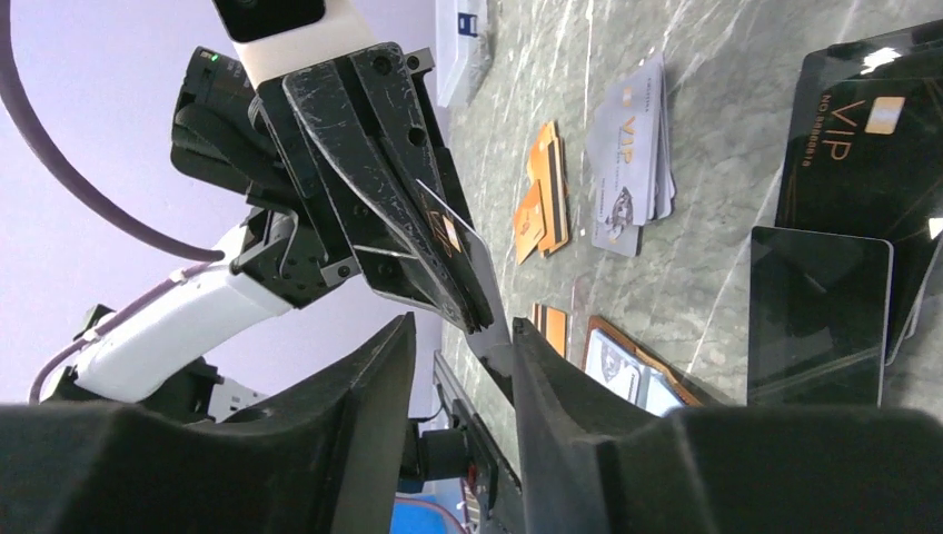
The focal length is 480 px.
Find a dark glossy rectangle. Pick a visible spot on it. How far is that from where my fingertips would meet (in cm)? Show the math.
Where the fingertips would meet: at (461, 325), depth ≈ 14.9 cm
Dark glossy rectangle: at (820, 273), depth ≈ 16.7 cm
Forward = object depth − fingertip depth = 16.7 − 14.9 = 1.8 cm
Right of the fingertips ≈ 12.4 cm
Down from the fingertips ≈ -1.6 cm
Straight-line distance = √(forward² + right² + down²) = √(1.8² + 12.4² + (-1.6)²) = 12.6 cm
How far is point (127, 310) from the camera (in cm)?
36.7
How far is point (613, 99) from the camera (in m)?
0.299
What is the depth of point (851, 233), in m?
0.159
